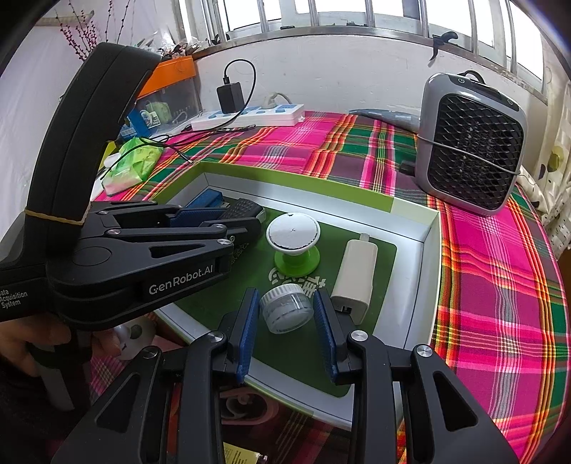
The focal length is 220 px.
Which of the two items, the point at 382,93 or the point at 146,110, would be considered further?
the point at 146,110

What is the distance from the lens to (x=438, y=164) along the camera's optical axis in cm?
15.9

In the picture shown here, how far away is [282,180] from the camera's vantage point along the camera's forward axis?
7.40 inches

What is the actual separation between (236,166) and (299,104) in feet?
1.474

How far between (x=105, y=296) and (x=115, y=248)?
0.89 inches

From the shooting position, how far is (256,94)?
53.9cm

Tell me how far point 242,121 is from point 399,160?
30.3cm

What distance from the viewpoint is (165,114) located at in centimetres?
49.2

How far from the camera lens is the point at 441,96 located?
0.393ft

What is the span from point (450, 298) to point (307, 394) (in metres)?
0.118

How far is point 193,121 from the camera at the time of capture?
1.402 feet

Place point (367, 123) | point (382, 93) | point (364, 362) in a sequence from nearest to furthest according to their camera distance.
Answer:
point (364, 362)
point (367, 123)
point (382, 93)

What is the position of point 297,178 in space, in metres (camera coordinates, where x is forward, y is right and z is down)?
(0.177, 0.011, -0.051)

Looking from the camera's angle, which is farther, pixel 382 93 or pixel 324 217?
pixel 382 93

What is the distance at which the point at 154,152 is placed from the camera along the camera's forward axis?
337mm

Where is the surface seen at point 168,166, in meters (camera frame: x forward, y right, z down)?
(0.324, -0.197, -0.126)

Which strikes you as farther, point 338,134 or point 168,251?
point 338,134

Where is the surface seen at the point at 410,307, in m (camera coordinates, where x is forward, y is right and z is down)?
(0.123, 0.084, 0.045)

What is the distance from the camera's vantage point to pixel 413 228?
0.151 m

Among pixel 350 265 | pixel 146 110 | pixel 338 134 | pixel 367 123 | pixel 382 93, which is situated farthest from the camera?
pixel 146 110

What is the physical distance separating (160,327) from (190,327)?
0.025 m

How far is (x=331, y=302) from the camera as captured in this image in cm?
9.9

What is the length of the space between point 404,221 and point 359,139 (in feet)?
0.685
